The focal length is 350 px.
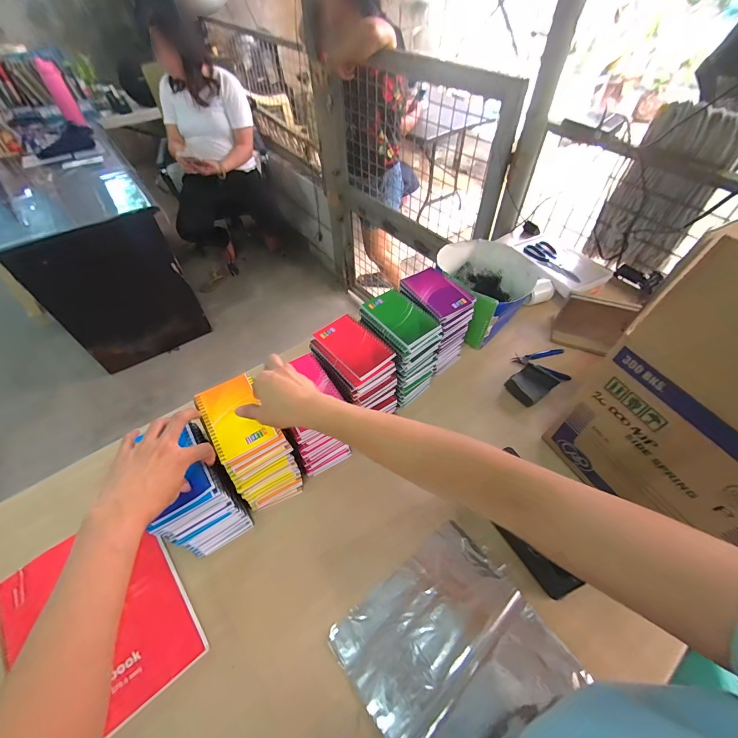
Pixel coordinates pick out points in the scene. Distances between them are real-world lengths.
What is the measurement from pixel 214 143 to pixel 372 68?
1299 mm

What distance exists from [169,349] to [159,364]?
115 mm

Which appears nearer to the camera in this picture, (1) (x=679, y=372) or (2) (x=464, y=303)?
(1) (x=679, y=372)

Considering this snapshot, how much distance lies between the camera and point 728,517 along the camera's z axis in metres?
0.439

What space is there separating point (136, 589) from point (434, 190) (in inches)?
63.10

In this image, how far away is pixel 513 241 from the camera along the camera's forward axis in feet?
4.184

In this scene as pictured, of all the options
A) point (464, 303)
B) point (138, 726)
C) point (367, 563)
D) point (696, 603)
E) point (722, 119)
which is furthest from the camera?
point (722, 119)

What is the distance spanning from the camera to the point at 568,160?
1088mm

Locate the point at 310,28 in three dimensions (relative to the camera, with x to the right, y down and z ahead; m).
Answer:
(-0.280, -1.624, 1.651)

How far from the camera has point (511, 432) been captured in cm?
74.2

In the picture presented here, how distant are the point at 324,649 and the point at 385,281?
2040 millimetres

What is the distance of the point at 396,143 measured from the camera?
5.517ft

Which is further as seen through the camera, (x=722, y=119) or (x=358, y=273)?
(x=358, y=273)

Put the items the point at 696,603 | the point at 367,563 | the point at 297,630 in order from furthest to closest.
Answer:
the point at 367,563 → the point at 297,630 → the point at 696,603

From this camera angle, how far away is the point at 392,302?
0.681 meters

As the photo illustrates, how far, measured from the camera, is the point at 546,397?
2.654 feet

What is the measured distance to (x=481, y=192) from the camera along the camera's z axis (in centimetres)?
130.2

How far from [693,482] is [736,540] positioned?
7.5cm

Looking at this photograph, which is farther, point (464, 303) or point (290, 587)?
point (464, 303)

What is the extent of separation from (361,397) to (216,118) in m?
2.447

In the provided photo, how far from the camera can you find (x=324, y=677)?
1.675 feet

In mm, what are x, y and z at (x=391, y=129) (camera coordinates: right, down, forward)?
(106, -1129, 1630)

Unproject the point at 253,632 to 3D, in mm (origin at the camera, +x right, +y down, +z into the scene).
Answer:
(-177, 405, 532)
